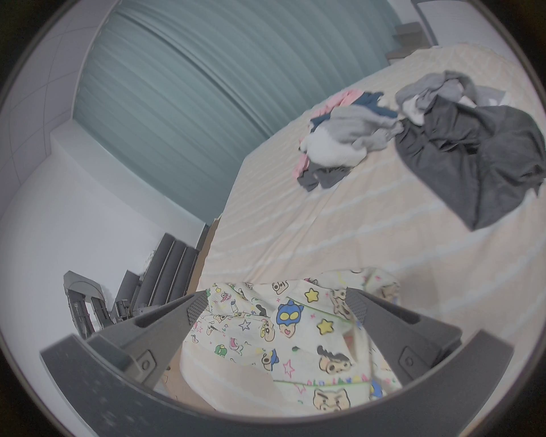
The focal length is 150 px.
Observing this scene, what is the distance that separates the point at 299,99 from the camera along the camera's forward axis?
104.2cm

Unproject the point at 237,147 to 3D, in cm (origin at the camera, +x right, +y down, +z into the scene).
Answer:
(-37.0, -73.6, 140.2)

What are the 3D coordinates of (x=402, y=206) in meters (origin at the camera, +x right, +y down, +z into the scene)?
(0.229, -0.021, 0.208)

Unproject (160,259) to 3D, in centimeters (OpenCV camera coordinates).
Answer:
(-138.8, 50.3, 151.3)

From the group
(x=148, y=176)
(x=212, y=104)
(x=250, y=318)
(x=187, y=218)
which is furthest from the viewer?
(x=187, y=218)

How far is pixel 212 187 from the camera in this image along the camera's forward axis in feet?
5.94

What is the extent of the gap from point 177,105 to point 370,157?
5.397 ft

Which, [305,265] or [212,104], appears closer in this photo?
[305,265]

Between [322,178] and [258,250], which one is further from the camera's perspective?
[258,250]

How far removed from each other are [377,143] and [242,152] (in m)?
1.39

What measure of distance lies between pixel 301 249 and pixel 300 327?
0.542 ft

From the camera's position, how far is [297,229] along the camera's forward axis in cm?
35.7

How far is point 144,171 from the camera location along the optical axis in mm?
1496

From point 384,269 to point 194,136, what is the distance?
5.720 feet

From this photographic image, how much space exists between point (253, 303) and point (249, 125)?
4.682 feet

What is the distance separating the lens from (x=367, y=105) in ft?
0.95

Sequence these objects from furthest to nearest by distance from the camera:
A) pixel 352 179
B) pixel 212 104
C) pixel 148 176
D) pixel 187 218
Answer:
pixel 187 218 > pixel 148 176 > pixel 212 104 > pixel 352 179

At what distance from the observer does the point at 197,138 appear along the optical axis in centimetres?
130.9

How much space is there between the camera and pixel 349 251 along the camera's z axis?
0.788ft

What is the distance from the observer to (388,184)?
247mm

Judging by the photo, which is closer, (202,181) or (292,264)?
(292,264)

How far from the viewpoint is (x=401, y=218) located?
202 mm

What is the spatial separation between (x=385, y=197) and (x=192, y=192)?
210.8 cm
